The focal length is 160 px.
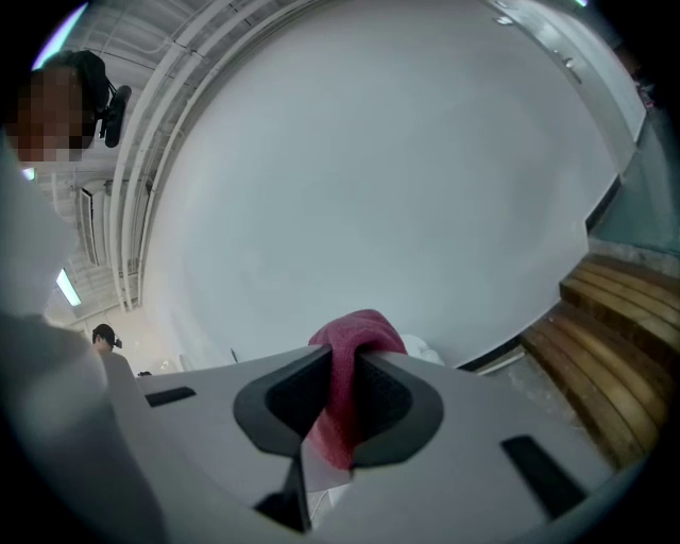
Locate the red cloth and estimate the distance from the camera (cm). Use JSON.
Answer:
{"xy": [346, 398], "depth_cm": 8.3}

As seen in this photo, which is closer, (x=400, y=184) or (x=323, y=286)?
(x=400, y=184)

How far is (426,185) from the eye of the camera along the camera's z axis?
1.742 feet

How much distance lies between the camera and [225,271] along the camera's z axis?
91.2 centimetres

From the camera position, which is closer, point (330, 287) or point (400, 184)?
point (400, 184)

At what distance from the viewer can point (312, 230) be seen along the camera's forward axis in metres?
0.692

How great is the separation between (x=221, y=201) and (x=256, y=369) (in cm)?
111.0

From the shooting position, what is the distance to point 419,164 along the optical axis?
518 millimetres

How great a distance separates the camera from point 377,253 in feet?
2.110

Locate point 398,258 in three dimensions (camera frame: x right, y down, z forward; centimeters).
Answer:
(23.6, -4.2, 62.6)

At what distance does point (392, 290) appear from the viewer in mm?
663

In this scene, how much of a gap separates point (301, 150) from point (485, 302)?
1.070 meters

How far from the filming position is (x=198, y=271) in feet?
3.353

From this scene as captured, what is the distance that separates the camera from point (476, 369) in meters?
0.611

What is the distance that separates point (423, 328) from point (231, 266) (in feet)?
3.701

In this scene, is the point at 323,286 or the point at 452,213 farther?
the point at 323,286

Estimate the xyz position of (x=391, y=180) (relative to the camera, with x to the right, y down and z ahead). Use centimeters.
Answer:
(19.8, -34.7, 56.1)

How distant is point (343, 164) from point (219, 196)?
0.788 metres
